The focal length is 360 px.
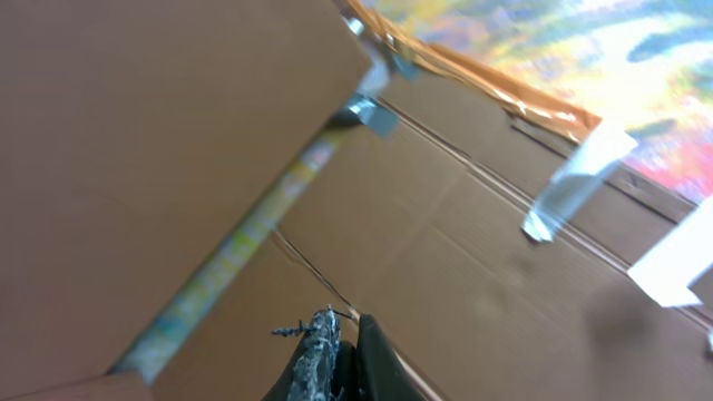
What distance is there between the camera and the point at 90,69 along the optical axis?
1.086 ft

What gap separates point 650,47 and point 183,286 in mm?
818

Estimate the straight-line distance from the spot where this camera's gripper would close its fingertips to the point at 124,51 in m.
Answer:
0.37

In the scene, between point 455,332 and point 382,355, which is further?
point 455,332

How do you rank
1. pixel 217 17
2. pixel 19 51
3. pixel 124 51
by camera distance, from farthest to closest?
1. pixel 217 17
2. pixel 124 51
3. pixel 19 51

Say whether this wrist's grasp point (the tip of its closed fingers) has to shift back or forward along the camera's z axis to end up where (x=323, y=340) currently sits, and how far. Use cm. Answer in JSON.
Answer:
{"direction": "back", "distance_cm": 1.9}

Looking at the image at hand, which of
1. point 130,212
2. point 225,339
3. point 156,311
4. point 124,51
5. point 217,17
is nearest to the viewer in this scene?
point 124,51

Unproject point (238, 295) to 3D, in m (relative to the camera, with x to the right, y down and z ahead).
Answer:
(-0.226, 0.191, 0.712)

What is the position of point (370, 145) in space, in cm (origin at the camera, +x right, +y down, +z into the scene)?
(3.1, -9.7, 65.3)

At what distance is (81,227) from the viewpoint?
430 mm

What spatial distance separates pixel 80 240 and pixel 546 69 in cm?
69.0

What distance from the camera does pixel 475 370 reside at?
52.6 cm

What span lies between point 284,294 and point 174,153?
339 millimetres

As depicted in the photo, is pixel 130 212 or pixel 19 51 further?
pixel 130 212

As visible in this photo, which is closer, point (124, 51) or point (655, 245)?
point (124, 51)

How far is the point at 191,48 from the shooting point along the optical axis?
0.37 meters

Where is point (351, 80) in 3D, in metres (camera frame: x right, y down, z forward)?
(-0.003, -0.184, 0.562)

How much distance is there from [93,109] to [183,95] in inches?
3.46

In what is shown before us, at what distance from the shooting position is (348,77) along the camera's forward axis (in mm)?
550

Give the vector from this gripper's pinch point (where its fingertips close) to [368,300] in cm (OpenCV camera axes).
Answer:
(2.5, 13.5, 51.3)

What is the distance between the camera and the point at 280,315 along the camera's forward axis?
0.67m

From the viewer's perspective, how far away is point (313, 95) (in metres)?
0.53

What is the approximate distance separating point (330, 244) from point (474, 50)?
1.357 ft

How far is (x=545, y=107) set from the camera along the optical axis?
0.54m

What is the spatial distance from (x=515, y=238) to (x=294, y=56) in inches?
15.96

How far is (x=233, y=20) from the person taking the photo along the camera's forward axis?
378 millimetres

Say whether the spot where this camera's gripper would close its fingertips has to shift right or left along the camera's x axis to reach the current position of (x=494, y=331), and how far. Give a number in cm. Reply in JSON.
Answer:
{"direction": "right", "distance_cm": 20.6}
